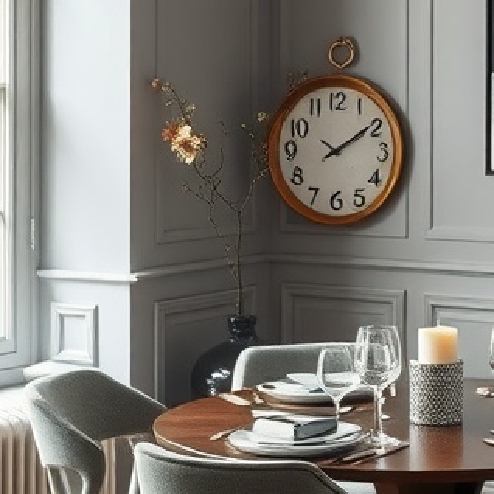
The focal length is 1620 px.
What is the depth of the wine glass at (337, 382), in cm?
381.7
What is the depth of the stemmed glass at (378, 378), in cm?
340.0
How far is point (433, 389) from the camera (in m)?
3.58
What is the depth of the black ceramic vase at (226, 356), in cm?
506.6
